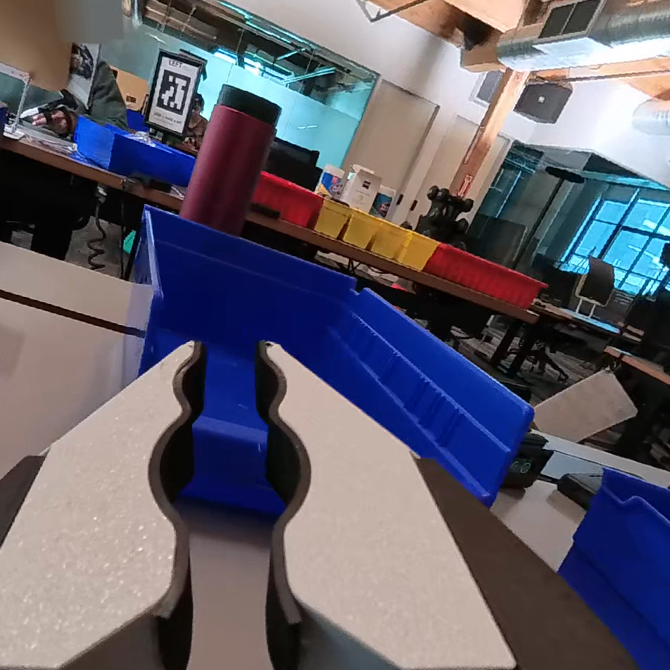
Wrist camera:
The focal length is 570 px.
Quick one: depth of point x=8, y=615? 2.3 inches or so.
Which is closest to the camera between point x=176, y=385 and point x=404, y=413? That would be point x=176, y=385.
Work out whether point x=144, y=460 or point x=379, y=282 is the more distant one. That would be point x=379, y=282.
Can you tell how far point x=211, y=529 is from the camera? 10.5 inches, roughly.
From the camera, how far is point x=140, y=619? Around 2.4 inches.
